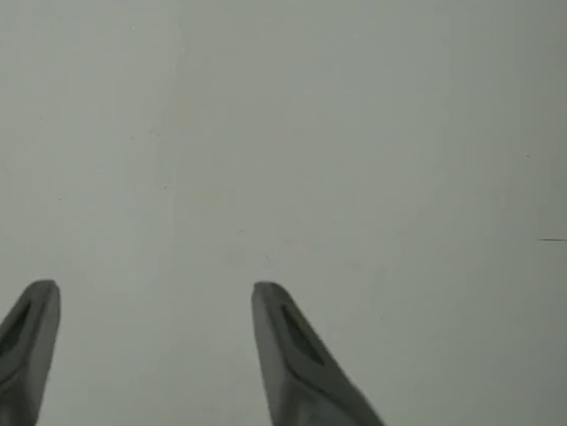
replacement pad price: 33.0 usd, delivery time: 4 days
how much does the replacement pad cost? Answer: 33.0 usd
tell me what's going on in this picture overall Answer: it's a mostly empty view of a plain, pale grey surface with a few tiny specks and a short dark line near the right edge. two dark grey gripper fingers poke up from the bottom, and they aren't holding anything.
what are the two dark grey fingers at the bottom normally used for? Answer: they're normally used for gripping and picking things up.
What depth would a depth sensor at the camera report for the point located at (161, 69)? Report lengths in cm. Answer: 48.7
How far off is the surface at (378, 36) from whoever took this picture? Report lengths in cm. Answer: 55.5
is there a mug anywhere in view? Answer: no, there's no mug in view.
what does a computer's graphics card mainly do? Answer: it mainly handles drawing the images that get shown on the screen.
